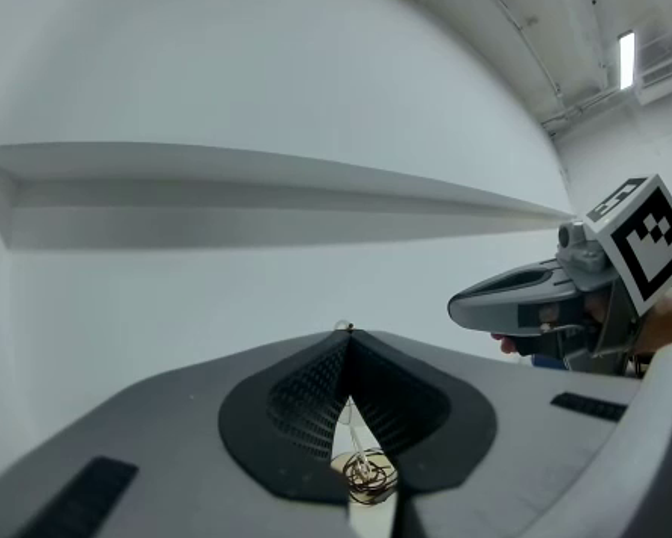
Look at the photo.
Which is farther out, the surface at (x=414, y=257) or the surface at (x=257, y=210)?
the surface at (x=414, y=257)

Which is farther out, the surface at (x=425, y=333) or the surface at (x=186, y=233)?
the surface at (x=425, y=333)

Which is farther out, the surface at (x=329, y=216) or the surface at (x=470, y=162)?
the surface at (x=470, y=162)

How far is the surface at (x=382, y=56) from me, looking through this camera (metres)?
about 0.540 metres

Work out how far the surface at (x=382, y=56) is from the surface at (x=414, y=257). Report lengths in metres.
about 0.691 metres

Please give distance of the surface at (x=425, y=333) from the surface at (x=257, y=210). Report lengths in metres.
about 0.608 metres

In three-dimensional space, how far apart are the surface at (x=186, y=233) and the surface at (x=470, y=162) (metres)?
about 0.896 metres

